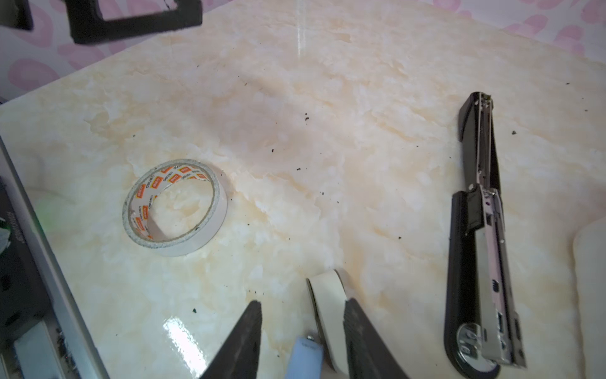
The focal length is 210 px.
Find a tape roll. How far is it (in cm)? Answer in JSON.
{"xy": [177, 170], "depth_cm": 23.0}
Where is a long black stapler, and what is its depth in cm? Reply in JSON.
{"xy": [483, 336], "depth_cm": 15.0}
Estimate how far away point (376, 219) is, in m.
0.219
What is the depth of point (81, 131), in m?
0.281
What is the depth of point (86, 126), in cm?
28.5
